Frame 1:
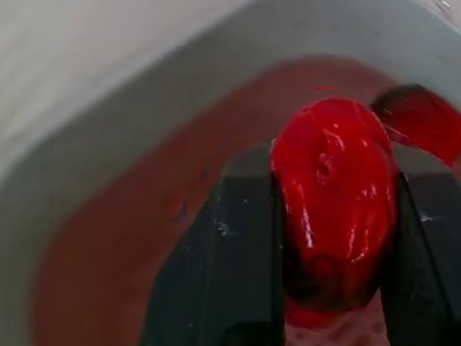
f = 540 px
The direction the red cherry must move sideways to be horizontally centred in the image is left.
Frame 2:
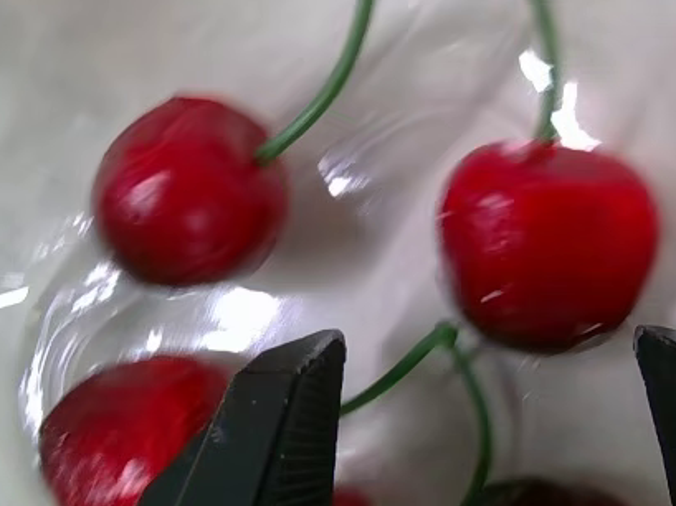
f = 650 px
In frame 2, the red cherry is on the left.
